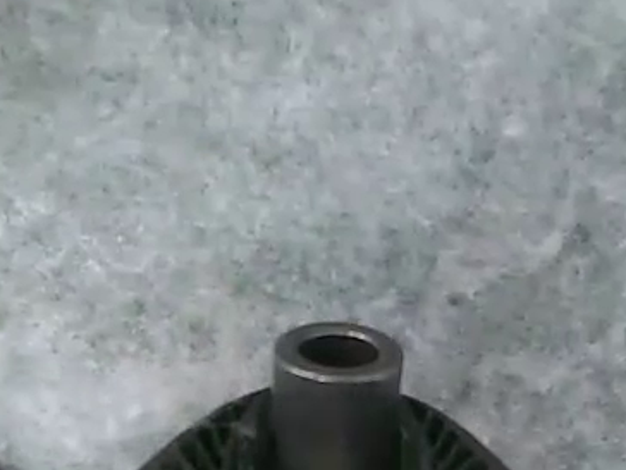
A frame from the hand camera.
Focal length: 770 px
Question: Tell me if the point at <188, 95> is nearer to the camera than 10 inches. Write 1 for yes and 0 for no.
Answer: 1

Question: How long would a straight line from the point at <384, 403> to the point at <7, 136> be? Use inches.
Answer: My estimate is 3.4 inches.

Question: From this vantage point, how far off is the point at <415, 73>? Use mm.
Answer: Looks like 149 millimetres.

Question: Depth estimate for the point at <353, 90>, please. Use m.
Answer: Close to 0.149 metres.

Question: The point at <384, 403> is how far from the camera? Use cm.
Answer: 11.2 centimetres or so.

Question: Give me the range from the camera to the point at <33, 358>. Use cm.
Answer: Around 14.8 centimetres.

